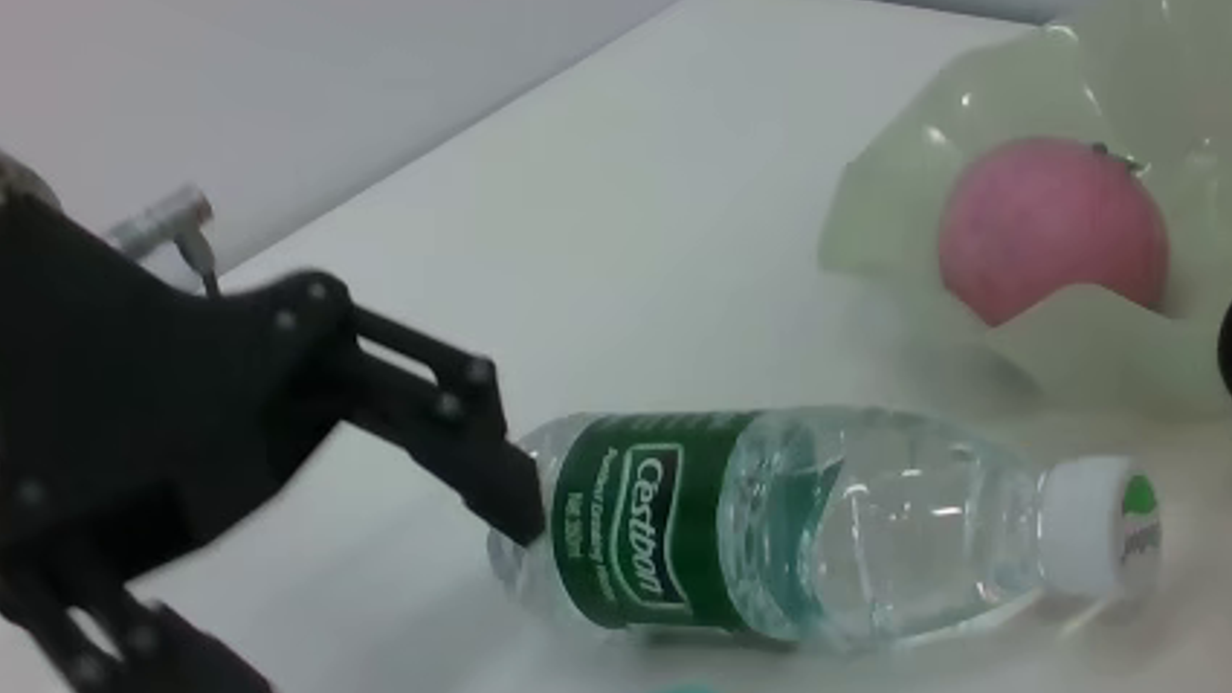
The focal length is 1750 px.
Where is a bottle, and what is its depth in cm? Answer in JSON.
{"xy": [807, 526], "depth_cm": 42.2}
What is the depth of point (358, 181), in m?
0.891
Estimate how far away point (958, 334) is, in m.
0.479
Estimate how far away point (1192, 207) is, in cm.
55.4
